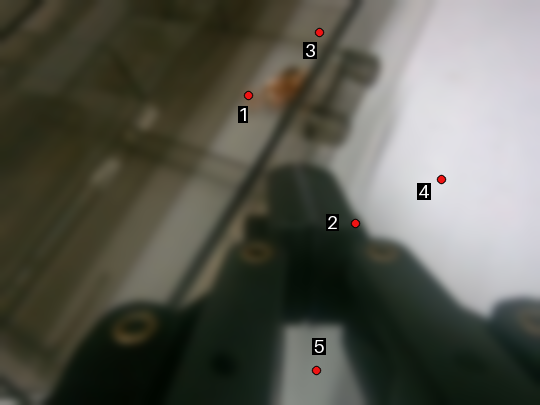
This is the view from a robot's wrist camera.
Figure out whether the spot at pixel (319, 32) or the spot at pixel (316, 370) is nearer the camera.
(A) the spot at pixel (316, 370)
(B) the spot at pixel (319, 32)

(A)

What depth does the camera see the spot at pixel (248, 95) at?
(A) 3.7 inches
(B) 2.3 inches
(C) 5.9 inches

(C)

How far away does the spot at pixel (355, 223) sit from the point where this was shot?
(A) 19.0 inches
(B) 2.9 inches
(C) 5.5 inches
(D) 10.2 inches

(B)

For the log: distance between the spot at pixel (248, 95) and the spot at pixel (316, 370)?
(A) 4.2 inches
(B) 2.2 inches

(A)

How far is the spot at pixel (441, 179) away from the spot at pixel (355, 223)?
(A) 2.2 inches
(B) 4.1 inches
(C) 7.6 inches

(A)

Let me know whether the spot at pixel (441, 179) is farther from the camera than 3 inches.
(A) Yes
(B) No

(A)

